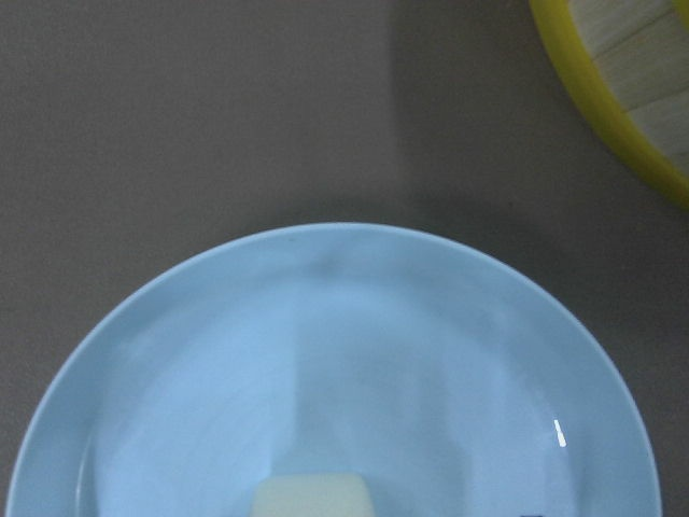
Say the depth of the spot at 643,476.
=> 0.141 m
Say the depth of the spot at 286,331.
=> 0.155 m
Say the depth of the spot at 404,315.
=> 0.155 m
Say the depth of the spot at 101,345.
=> 0.138 m
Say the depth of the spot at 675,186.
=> 0.149 m
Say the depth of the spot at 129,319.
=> 0.138 m
